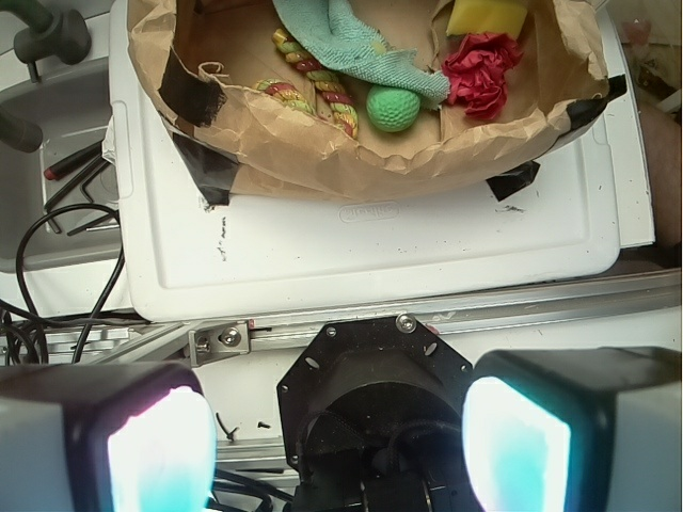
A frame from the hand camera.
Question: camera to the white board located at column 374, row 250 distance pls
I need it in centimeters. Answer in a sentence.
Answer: From the viewpoint of this photo, the white board located at column 374, row 250 is 29.9 centimeters away.

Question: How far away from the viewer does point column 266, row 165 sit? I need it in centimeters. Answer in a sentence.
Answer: Measured from the camera, point column 266, row 165 is 18.9 centimeters away.

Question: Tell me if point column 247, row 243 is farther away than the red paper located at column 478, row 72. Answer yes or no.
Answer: Yes

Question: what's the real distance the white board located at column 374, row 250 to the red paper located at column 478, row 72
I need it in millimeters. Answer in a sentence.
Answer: A string stretched from the white board located at column 374, row 250 to the red paper located at column 478, row 72 would measure 155 millimeters.

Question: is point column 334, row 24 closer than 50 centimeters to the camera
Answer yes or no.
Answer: Yes

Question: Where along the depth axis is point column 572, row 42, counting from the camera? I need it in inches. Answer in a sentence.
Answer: The depth of point column 572, row 42 is 6.8 inches.

